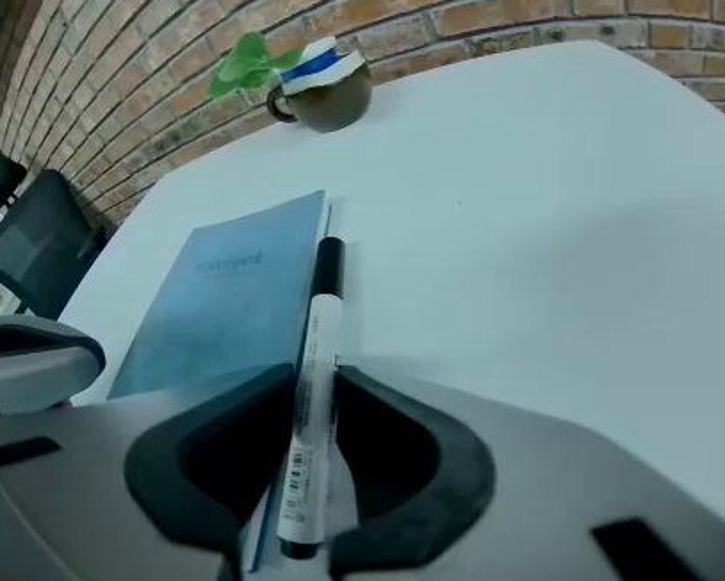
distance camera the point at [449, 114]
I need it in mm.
Approx. 210 mm

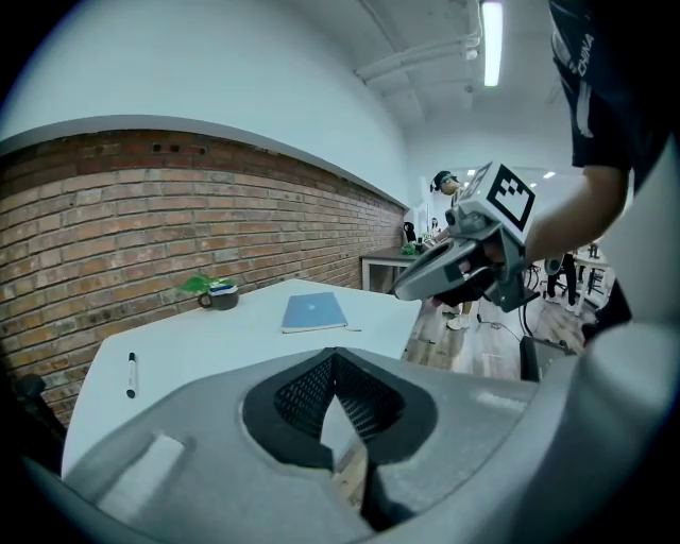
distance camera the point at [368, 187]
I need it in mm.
Approx. 1489 mm

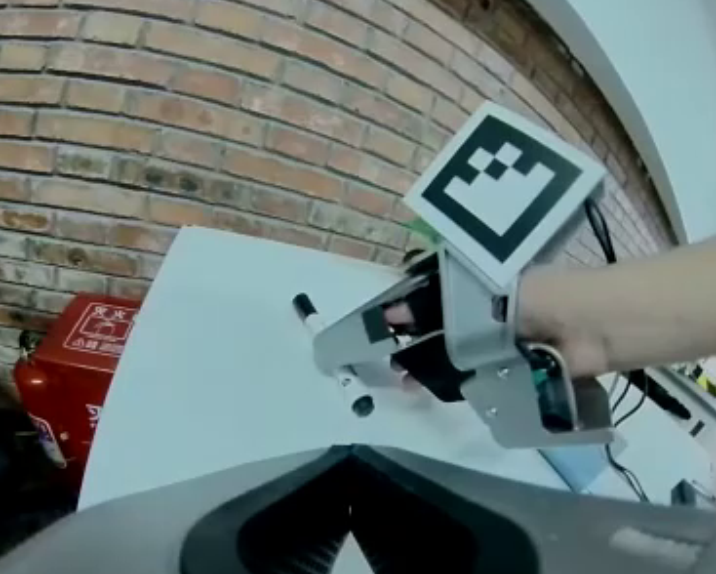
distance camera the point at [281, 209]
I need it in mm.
Approx. 555 mm

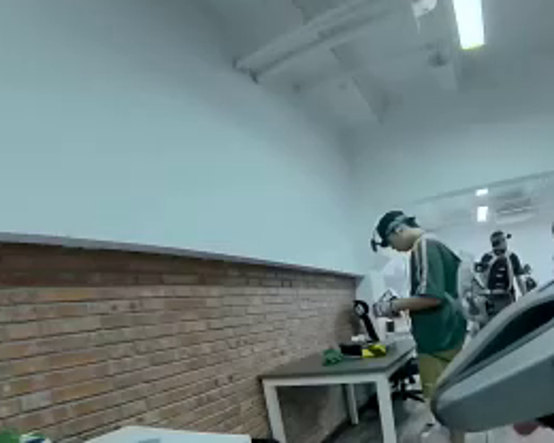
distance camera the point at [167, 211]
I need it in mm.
Approx. 1520 mm

